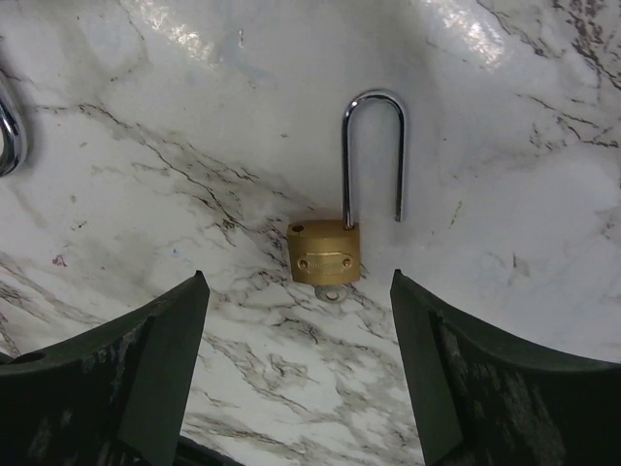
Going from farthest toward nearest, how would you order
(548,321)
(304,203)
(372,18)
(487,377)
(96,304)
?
(96,304)
(548,321)
(304,203)
(372,18)
(487,377)

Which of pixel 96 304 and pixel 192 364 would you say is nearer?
pixel 192 364

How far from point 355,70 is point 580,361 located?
0.104 m

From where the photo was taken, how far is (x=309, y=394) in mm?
236

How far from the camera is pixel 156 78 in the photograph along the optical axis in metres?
0.135

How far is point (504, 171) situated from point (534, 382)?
108 mm

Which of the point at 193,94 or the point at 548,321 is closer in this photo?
the point at 193,94

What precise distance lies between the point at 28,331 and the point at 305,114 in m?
0.217

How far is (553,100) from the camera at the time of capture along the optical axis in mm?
126

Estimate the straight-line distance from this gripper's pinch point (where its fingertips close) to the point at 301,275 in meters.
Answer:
0.015

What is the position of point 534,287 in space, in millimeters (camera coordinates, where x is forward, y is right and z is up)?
(172, 101, -24)

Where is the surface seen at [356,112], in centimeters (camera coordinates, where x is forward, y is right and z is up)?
(13.5, 1.5, 4.4)

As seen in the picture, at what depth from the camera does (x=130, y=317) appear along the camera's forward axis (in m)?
0.102

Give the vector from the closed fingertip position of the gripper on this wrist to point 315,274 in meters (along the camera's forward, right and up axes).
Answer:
(0.013, 0.007, 0.003)

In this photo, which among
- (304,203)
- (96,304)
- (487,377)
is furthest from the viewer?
(96,304)

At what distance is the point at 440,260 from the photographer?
0.168m

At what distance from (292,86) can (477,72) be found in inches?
2.43

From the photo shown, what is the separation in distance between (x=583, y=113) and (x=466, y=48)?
0.155ft

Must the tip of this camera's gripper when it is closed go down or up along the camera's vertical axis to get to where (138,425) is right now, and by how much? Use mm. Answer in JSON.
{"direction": "down", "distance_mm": 26}

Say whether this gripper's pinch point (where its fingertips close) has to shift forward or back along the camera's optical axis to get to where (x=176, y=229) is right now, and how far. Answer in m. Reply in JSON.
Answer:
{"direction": "forward", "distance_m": 0.024}

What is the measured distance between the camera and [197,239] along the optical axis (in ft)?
0.573

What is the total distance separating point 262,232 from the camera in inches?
6.65

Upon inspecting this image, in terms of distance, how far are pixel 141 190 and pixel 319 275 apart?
0.085 meters

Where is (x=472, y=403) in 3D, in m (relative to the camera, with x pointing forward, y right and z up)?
(0.074, 0.031, -0.033)

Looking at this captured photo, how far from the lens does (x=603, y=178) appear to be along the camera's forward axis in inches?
5.51

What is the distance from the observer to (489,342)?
0.266 feet

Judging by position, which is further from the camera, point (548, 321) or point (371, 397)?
point (371, 397)
